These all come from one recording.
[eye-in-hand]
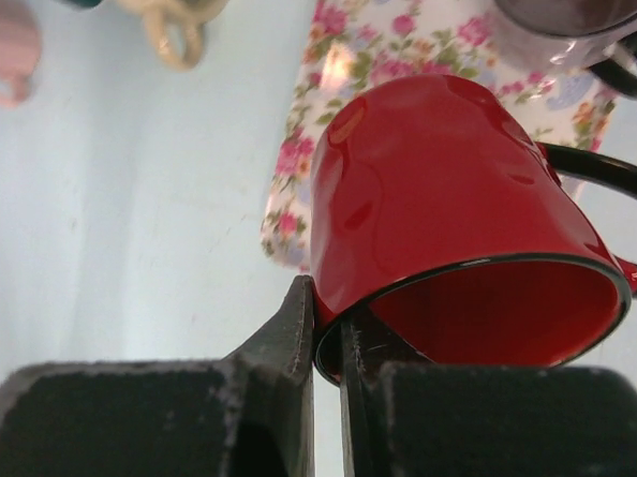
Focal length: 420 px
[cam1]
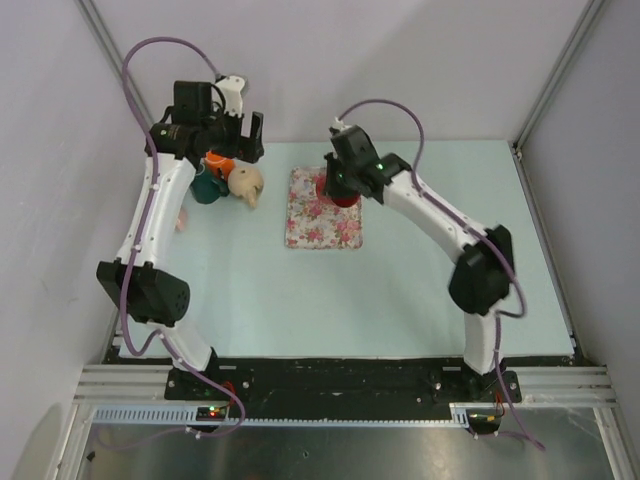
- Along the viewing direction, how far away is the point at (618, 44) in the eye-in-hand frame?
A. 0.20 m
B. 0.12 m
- A. 0.20 m
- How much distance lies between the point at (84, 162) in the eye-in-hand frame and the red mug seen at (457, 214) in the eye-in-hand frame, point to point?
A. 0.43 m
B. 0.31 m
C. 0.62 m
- A. 0.43 m
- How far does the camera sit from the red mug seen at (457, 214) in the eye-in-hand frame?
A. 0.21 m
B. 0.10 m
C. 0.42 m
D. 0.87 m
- B. 0.10 m
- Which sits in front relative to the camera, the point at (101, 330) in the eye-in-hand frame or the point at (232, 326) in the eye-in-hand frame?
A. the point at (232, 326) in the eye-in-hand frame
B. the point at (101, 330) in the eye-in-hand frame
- A. the point at (232, 326) in the eye-in-hand frame
